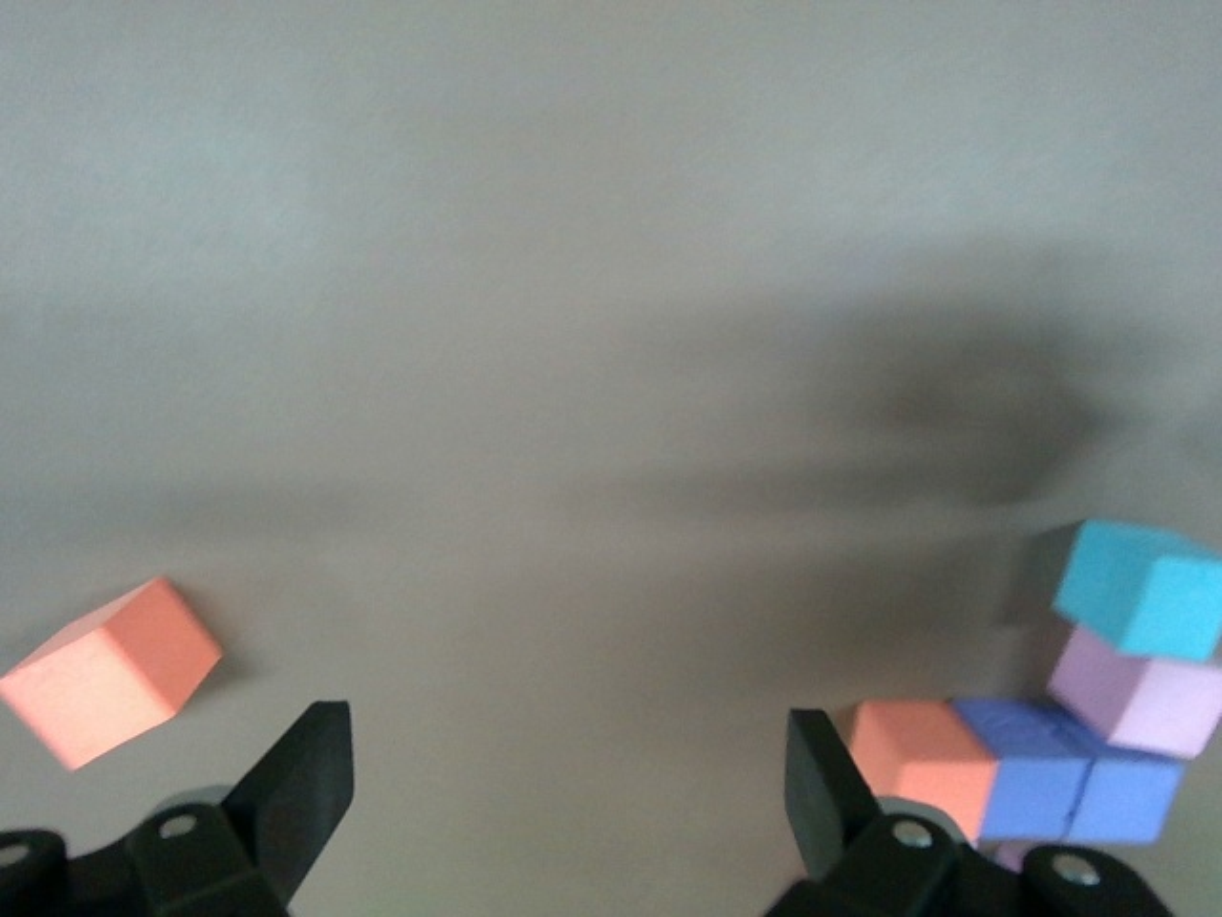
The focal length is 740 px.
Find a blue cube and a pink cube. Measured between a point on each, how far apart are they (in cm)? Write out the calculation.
Blue cube: at (1041, 765), depth ≈ 43.9 cm
Pink cube: at (1156, 705), depth ≈ 43.9 cm
Offset across the image ≈ 7.7 cm
Depth offset = 43.9 - 43.9 = 0.0 cm
Distance = sqrt(offset across the image^2 + depth offset^2) = sqrt(7.7^2 + 0.0^2) = 7.7 cm
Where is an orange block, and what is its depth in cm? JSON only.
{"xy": [121, 669], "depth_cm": 36.9}
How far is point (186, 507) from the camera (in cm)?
40.7
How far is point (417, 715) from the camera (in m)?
0.457
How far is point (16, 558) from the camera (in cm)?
40.7
